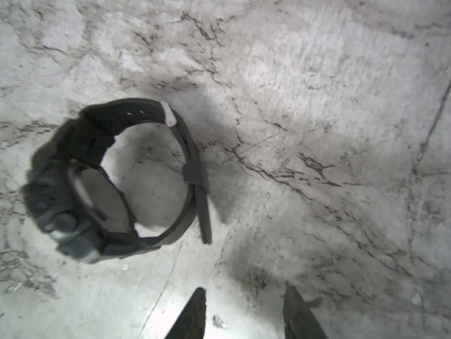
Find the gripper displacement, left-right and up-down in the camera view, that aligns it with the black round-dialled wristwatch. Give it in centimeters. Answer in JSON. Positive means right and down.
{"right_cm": -6.6, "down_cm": -4.2}

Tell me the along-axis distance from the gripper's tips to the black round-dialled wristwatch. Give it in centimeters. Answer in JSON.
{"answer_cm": 0.6}

